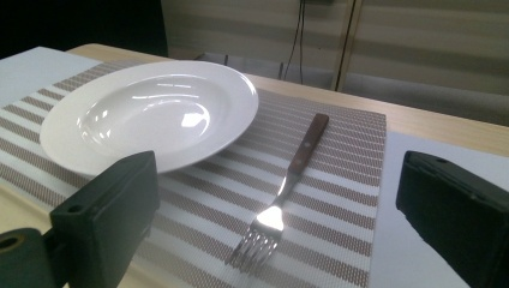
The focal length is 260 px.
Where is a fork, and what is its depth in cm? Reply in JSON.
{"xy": [255, 249], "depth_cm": 18.4}
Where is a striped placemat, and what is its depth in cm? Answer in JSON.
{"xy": [217, 191], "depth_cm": 22.4}
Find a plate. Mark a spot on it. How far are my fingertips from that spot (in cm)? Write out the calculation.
Where the fingertips would meet: pixel (274, 159), depth ≈ 11.2 cm
Plate: pixel (174, 108), depth ≈ 31.3 cm
Forward = object depth - fingertip depth = 31.3 - 11.2 = 20.1 cm
Right of the fingertips ≈ -10.4 cm
Down from the fingertips ≈ -4.9 cm
Total distance = √(forward² + right² + down²) = √(20.1² + (-10.4)² + (-4.9)²) = 23.2 cm
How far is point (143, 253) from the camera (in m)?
0.181
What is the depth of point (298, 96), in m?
0.381
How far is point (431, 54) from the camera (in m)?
1.178
